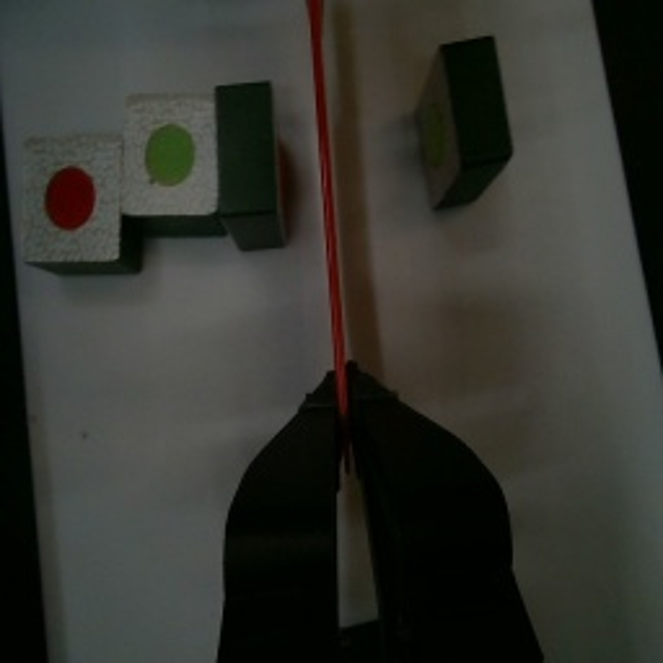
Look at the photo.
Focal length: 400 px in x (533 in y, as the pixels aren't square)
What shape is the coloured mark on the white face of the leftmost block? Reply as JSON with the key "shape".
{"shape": "oval"}
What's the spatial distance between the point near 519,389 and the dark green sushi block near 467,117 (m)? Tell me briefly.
Close to 0.084 m.
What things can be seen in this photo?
There are four dark green and white sushi-like blocks, a thin red cord or strip, and a black gripper over a white surface.
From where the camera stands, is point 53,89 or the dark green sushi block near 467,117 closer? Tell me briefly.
Going with the dark green sushi block near 467,117.
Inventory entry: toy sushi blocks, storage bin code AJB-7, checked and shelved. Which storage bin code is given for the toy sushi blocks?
The storage bin code is AJB-7.
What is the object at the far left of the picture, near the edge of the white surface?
It is a block with a bumpy white face and a red dot, made to look like a sushi roll.
